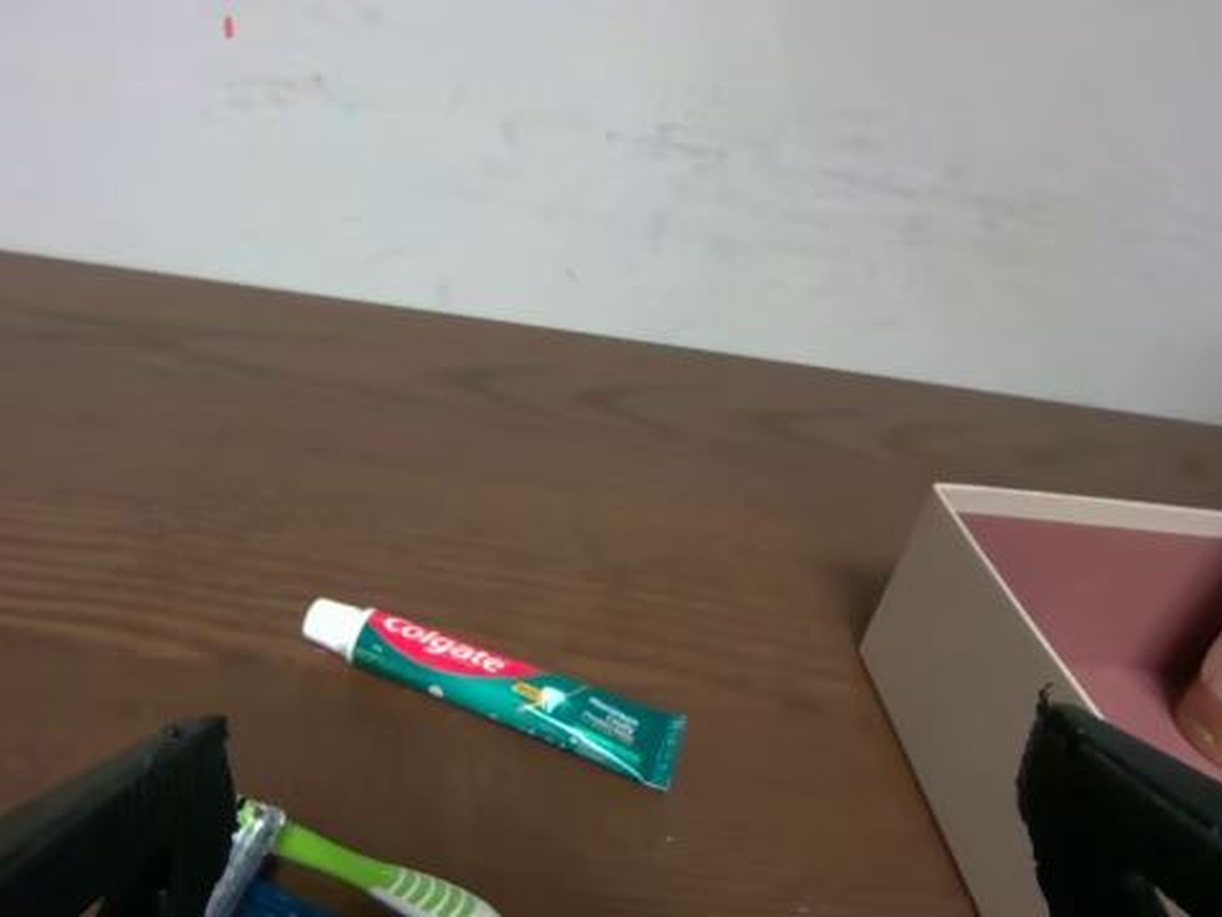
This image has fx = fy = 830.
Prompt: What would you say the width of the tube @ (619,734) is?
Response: 2.2 centimeters.

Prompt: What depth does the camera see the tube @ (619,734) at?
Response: 29.6 centimeters.

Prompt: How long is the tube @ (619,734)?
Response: 14.6 centimeters.

